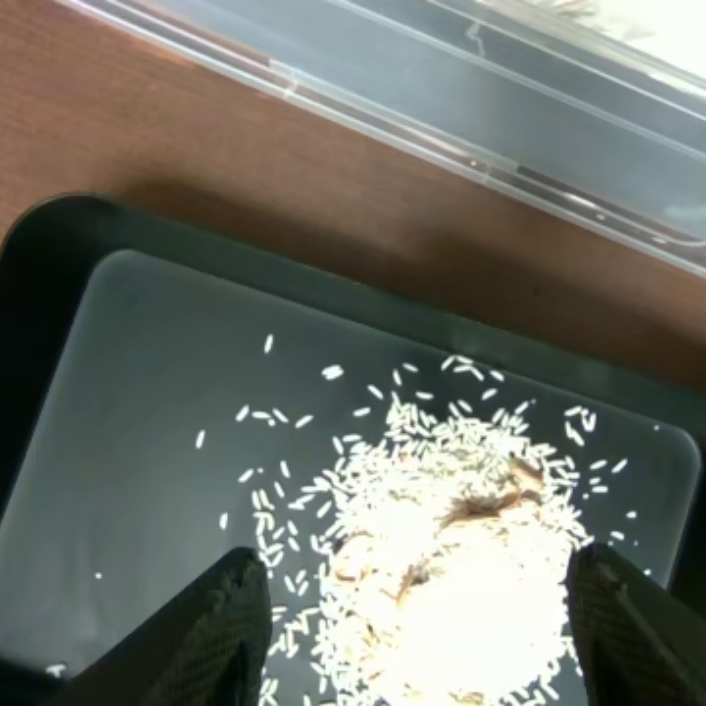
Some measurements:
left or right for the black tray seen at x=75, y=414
Left, that's it.
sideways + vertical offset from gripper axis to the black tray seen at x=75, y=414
You'd move 126 millimeters to the left and 53 millimeters down.
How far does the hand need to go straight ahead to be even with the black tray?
About 132 millimeters.
